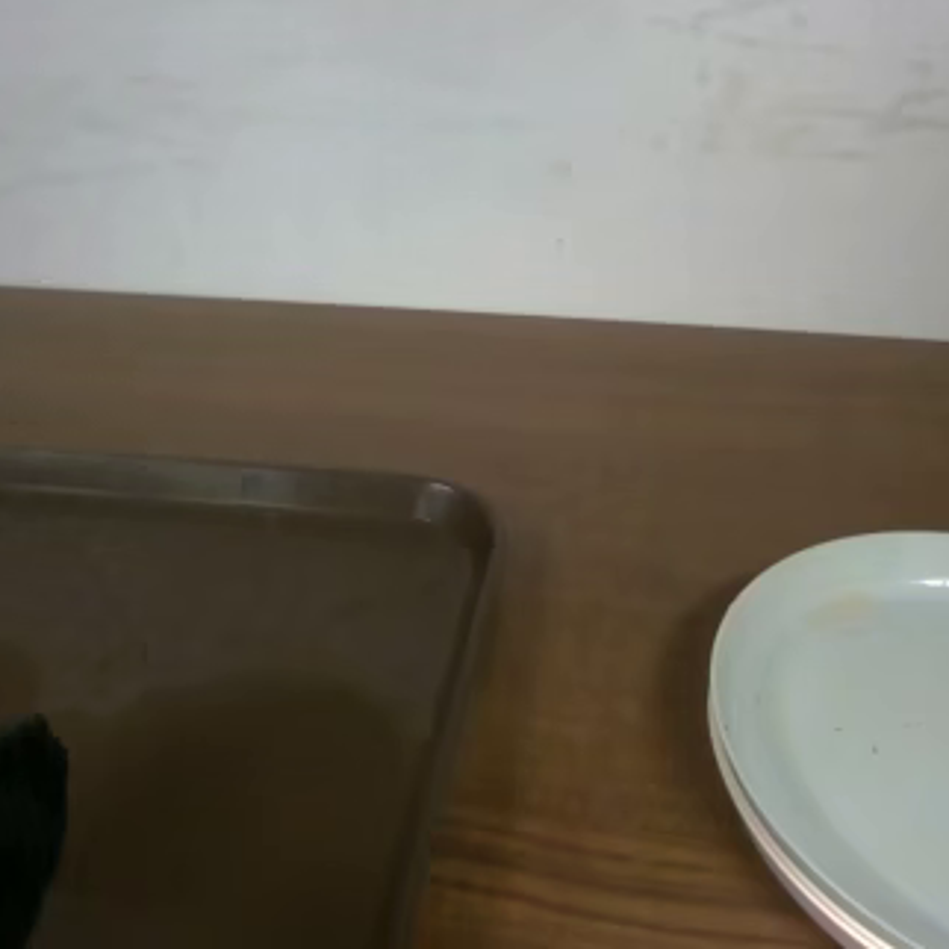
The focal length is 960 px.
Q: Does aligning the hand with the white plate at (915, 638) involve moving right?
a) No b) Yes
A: b
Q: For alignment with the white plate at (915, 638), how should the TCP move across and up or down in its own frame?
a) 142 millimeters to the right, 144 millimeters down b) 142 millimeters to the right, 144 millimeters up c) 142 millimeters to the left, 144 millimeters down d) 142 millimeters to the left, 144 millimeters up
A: a
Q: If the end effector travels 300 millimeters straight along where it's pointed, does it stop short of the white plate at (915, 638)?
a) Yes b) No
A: b
